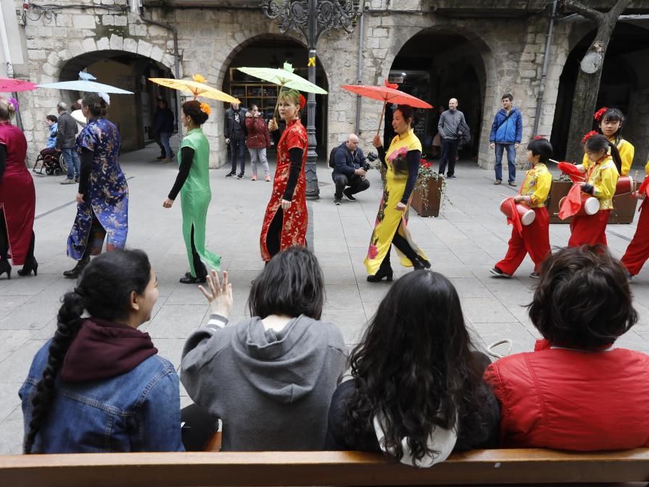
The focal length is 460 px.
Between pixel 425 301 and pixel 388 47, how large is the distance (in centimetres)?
1106

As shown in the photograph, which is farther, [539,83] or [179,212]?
[539,83]

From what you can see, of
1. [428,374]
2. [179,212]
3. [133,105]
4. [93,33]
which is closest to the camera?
[428,374]

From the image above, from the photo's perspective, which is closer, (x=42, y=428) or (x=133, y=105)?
(x=42, y=428)

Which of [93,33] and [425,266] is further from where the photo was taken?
[93,33]

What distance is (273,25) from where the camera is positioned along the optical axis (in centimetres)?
1099

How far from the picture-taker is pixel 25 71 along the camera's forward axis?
10852mm

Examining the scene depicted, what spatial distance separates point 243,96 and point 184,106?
39.3 ft

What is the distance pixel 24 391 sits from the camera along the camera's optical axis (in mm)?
1425

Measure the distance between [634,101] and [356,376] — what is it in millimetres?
16223

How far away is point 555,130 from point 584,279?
16874 millimetres

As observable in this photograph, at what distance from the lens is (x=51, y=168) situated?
1040cm

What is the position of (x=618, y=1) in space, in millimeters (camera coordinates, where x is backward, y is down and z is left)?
(-8162, -4324, -5252)

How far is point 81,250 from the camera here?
4.37 metres

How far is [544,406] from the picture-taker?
50.9 inches

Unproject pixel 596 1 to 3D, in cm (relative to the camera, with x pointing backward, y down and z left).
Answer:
(-1028, -544, -612)

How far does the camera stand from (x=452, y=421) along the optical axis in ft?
3.95

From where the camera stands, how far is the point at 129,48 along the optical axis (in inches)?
427

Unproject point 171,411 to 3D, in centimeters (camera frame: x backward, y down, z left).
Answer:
(-142, 51, 47)

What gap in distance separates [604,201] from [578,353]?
3.31 m

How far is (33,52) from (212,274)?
11.8 m

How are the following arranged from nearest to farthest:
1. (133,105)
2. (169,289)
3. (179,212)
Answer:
(169,289) → (179,212) → (133,105)

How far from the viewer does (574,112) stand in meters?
8.79
